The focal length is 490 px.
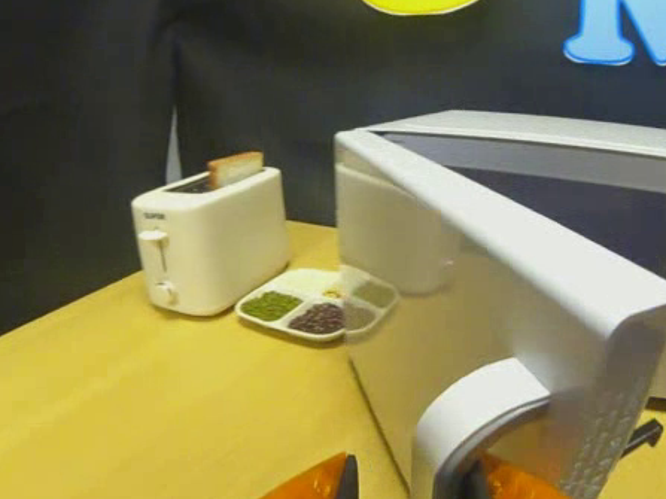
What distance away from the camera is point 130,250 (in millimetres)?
1096

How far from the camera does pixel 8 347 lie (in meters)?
0.536

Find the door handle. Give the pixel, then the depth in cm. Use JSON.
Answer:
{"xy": [447, 429], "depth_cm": 12.9}

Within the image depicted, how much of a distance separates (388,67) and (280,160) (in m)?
0.320

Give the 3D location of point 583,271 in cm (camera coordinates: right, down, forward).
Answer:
(6.9, 0.7, 12.2)

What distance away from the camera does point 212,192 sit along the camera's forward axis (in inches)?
23.32

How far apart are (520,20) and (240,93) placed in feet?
1.970

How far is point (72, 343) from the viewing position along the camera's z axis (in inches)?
21.51

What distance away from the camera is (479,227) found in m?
0.164

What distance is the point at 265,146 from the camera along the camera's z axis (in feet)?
3.345

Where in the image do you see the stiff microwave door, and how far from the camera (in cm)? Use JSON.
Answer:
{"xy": [528, 306], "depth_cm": 13.2}

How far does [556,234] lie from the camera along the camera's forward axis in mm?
149

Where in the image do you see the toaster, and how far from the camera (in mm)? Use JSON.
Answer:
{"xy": [209, 239], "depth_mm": 573}

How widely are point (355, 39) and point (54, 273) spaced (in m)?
0.819

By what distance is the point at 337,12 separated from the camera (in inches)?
32.82

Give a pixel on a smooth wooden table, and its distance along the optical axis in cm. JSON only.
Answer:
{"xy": [111, 425], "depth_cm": 39.9}

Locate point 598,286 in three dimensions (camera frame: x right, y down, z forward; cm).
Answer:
(6.8, 1.1, 11.3)

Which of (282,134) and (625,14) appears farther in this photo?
(282,134)

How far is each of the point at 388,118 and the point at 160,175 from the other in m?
0.585

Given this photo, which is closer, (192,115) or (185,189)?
(185,189)

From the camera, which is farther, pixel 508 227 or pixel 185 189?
pixel 185 189
